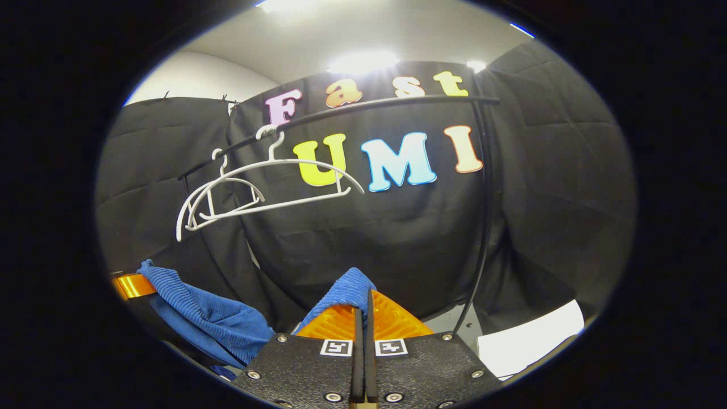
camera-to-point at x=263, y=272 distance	107.9 centimetres
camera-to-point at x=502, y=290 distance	83.9 centimetres
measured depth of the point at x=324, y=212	99.5 centimetres
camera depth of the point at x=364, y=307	11.3 centimetres
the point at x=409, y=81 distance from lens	85.5 centimetres
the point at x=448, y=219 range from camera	94.2 centimetres
